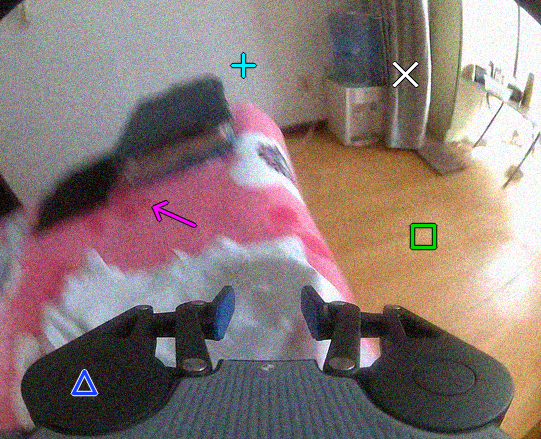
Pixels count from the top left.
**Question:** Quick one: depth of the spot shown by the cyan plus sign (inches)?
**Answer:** 41.7

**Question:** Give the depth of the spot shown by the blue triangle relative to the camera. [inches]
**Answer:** 1.5

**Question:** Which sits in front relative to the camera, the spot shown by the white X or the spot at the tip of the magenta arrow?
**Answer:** spot at the tip of the magenta arrow

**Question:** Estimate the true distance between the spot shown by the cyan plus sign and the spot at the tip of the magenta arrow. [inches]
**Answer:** 40.0

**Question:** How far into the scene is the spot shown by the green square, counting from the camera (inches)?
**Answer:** 34.0

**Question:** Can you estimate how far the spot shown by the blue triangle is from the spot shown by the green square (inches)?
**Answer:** 41.6

